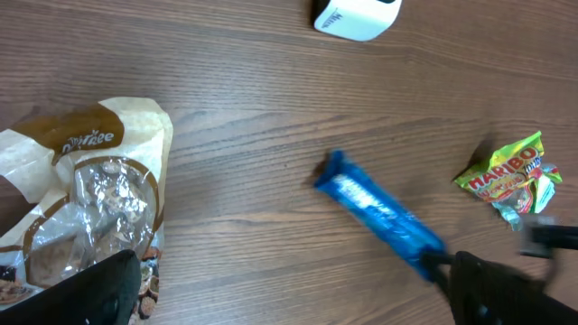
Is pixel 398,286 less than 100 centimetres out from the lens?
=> Yes
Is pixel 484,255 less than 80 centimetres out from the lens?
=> Yes
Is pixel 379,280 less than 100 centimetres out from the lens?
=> Yes
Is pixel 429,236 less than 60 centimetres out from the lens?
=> Yes
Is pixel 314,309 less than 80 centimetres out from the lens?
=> Yes
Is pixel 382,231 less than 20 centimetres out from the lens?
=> No
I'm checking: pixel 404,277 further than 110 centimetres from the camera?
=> No
